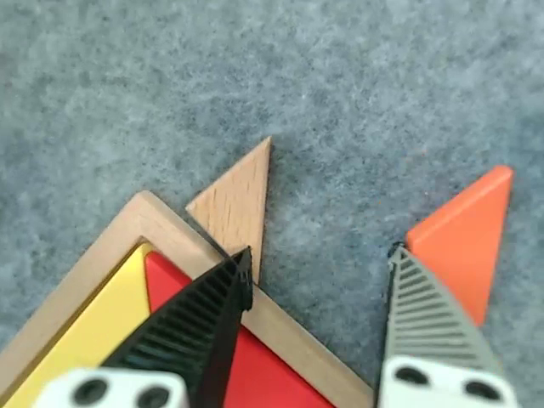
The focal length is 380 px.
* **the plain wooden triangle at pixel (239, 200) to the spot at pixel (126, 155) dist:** 4.0 centimeters
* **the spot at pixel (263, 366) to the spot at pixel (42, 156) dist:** 10.1 centimeters
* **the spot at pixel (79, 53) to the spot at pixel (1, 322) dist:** 10.2 centimeters
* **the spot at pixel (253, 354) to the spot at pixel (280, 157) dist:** 6.5 centimeters
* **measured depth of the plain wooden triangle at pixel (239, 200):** 12.0 centimeters
